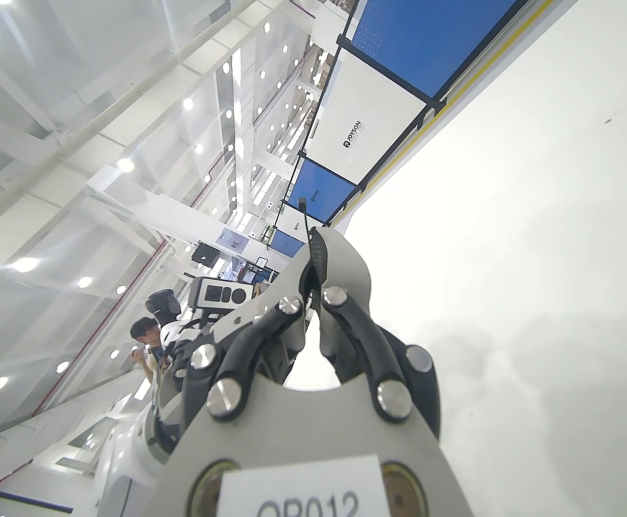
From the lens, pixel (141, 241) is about 6.01 m away.
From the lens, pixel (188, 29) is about 5.51 m away.
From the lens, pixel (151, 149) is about 5.58 m away.
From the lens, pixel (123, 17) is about 4.21 m away.
